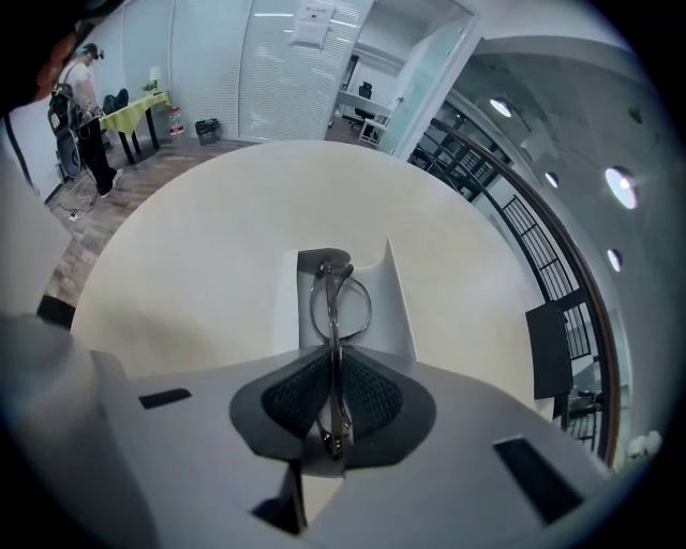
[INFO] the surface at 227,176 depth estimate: 0.168 metres
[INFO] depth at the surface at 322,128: 1.398 metres
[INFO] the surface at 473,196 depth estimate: 4.458 metres
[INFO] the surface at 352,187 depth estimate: 0.228 metres
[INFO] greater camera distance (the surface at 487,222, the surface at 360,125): the surface at 360,125
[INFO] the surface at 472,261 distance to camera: 0.241 metres
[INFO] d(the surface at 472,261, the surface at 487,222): 0.304 metres
